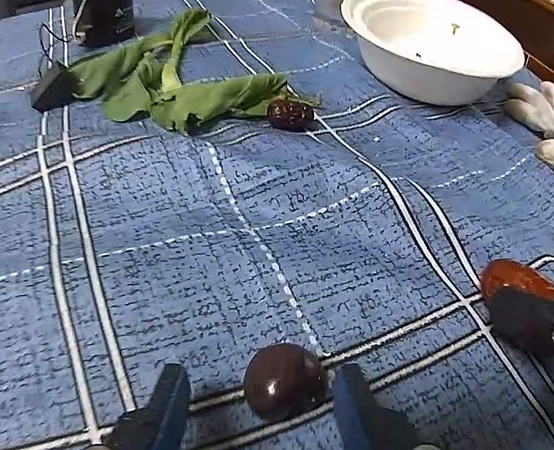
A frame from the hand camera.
Q: How far off is the dark wrinkled fruit from whoever took this picture? In cm, please. Number only.
A: 24.0
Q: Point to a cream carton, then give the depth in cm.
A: Cream carton not found
Q: Locate the white bowl with one point.
A: x=435, y=49
Q: what is distance of the dark round fruit to the camera
In cm, please. Number only.
A: 11.9
Q: How far does point x=151, y=345 lie from the point of view of this shot? In cm, please. Number only.
A: 13.9
